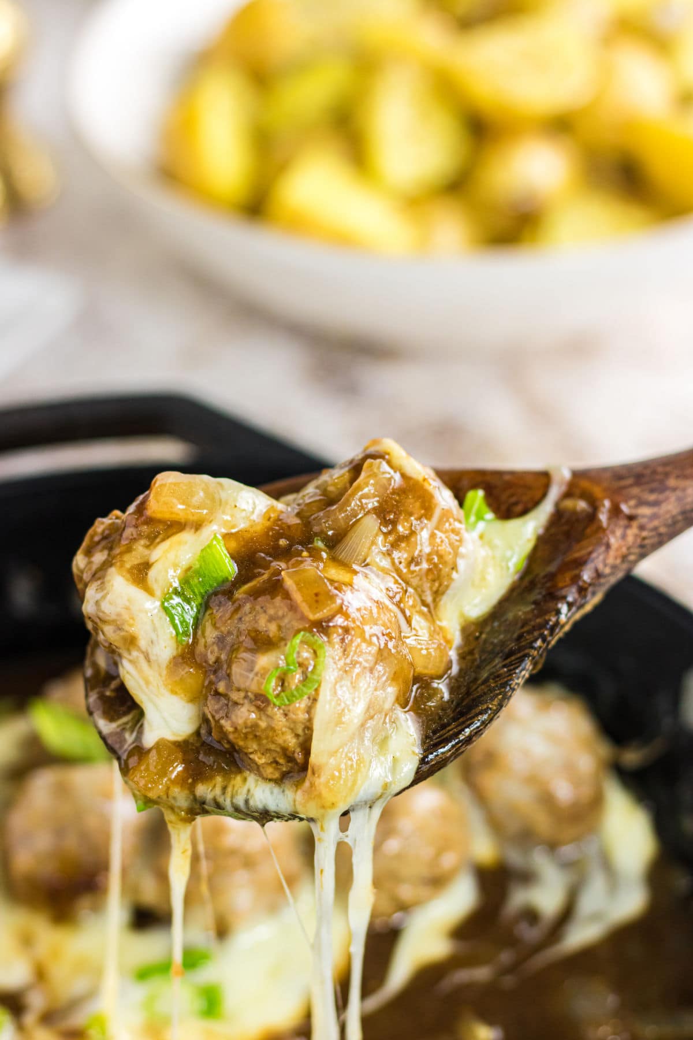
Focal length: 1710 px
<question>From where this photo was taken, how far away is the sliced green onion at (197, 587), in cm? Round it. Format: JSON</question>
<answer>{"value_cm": 29}</answer>
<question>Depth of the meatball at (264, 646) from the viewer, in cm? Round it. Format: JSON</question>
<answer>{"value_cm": 28}</answer>
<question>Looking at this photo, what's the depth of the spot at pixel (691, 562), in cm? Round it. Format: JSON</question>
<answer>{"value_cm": 45}</answer>
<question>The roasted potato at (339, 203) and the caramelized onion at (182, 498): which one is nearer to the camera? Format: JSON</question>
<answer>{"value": "caramelized onion"}</answer>
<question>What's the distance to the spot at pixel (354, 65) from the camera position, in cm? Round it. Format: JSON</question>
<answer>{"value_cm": 52}</answer>
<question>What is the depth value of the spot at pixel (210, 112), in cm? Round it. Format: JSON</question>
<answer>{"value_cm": 50}</answer>
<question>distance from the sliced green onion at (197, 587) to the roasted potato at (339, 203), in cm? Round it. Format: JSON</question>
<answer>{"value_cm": 21}</answer>
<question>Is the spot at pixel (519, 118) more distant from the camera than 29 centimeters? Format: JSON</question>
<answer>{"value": true}</answer>
